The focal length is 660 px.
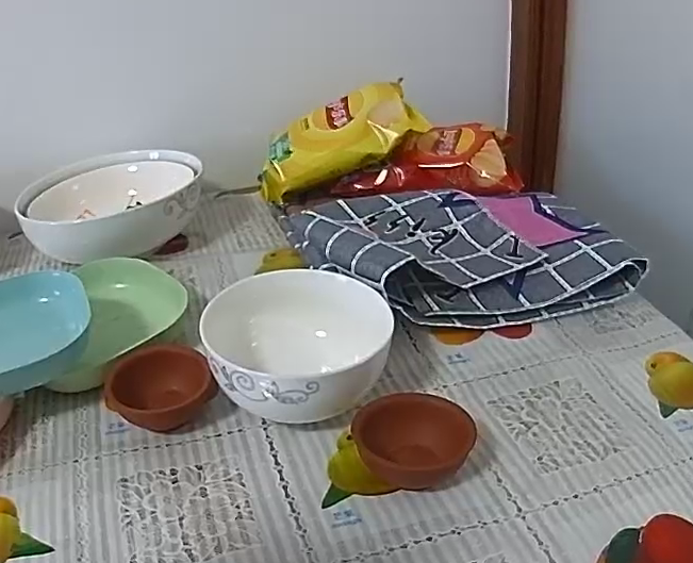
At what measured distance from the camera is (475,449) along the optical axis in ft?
1.301

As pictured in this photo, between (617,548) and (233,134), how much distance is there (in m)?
0.625

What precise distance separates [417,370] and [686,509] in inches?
8.29

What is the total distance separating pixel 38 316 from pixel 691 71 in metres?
0.652

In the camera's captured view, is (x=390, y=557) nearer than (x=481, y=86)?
Yes

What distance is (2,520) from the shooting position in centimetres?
34.2

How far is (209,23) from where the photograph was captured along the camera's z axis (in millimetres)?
708

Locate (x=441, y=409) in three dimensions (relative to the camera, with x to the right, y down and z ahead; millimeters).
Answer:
(58, 77, 392)

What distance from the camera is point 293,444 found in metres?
0.405

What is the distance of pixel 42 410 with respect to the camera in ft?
1.412

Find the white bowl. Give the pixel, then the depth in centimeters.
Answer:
(296, 342), 46.5 centimeters

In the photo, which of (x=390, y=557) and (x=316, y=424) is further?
(x=316, y=424)

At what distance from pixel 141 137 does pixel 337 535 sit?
1.836 ft

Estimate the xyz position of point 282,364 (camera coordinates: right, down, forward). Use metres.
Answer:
(-0.045, 0.058, 0.456)

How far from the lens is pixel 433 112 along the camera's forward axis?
0.845m

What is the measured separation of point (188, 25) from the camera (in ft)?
2.299

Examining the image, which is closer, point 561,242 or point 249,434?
point 249,434

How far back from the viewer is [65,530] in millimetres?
340
